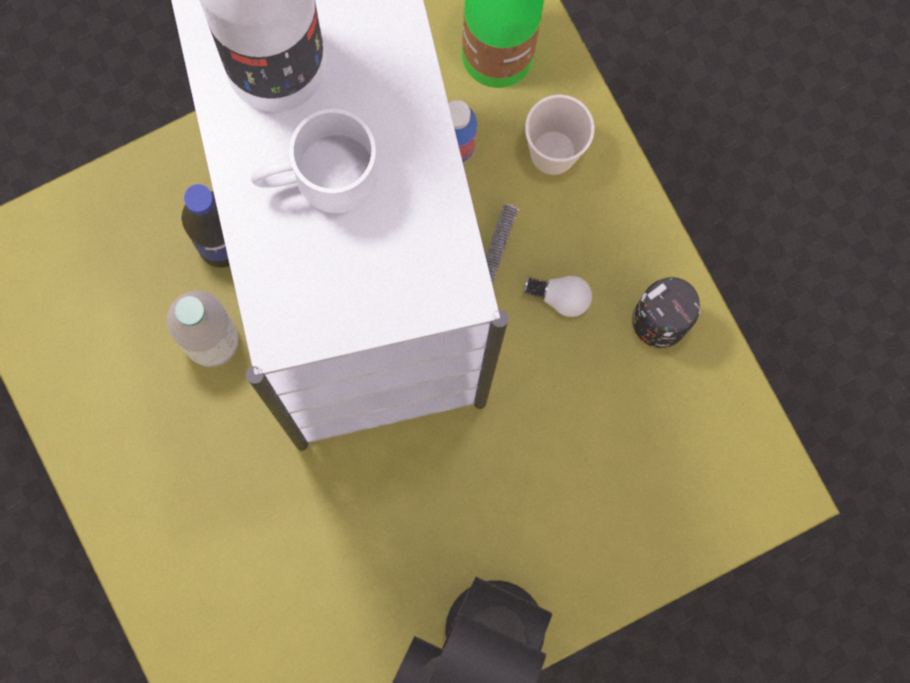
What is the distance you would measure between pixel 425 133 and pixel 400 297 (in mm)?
146

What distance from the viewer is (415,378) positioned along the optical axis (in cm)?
185.3

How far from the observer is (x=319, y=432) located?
2.132m

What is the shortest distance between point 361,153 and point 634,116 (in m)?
1.391

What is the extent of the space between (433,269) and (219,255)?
0.590 m

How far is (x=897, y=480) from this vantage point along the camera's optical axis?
2830 mm

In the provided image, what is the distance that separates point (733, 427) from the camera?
2156 mm

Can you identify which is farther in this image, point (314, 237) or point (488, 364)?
point (488, 364)

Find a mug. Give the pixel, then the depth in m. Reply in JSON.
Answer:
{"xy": [327, 162], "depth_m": 1.585}

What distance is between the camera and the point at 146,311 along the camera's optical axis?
2.167 metres

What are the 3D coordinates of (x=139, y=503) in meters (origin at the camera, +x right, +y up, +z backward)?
(-0.367, -0.188, -2.132)

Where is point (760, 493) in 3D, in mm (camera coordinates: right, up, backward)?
(357, -177, -2145)

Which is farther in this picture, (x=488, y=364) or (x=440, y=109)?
(x=488, y=364)

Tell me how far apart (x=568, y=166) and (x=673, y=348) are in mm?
247

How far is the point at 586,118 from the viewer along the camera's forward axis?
2.111m

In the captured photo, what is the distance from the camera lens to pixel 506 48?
2064 millimetres

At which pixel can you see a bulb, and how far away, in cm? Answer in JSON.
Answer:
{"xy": [562, 293], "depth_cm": 213.3}

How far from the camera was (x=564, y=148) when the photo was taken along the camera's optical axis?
220.1 centimetres
